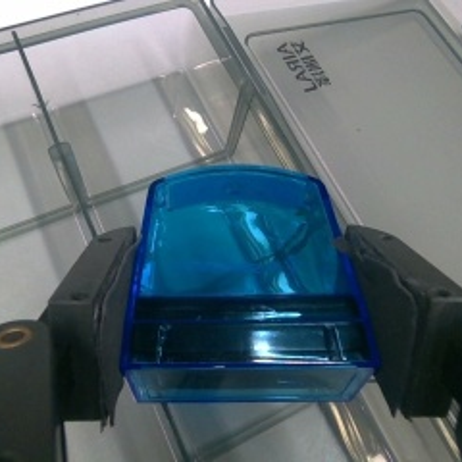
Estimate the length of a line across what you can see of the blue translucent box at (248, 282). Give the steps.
Real size ≈ 4.6 cm
Edge pixels: (134, 285), (355, 281)
Apparent size = √((355 − 134)² + (285 − 281)²) = 221 px
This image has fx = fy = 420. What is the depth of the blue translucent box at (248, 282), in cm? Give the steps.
Distance from the camera = focal length × real size / apparent size = 420 × 4.6 / 221 = 8.7 cm
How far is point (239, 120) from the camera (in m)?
0.15
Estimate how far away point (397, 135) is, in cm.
18.6
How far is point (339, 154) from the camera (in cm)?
17.8
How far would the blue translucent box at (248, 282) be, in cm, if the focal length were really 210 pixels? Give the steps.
Distance from the camera = focal length × real size / apparent size = 210 × 4.6 / 221 = 4.4 cm
